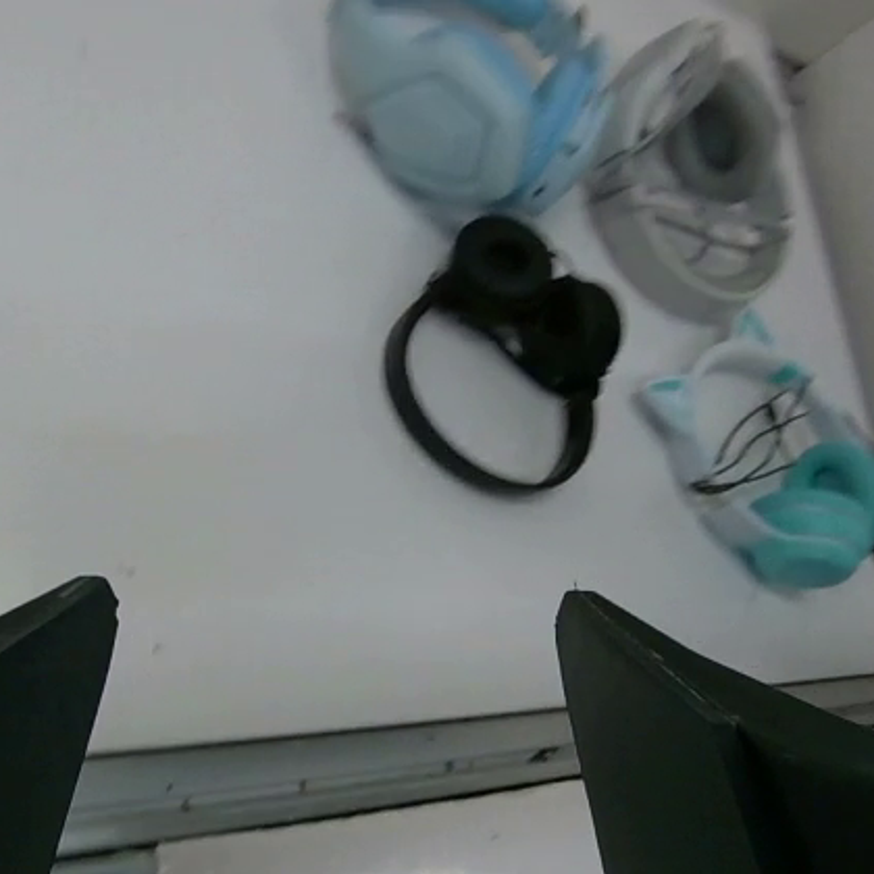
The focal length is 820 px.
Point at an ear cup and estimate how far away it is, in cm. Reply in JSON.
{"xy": [829, 529], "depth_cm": 58.0}
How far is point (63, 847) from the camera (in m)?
0.35
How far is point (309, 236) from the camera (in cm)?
49.8
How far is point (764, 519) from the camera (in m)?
0.59
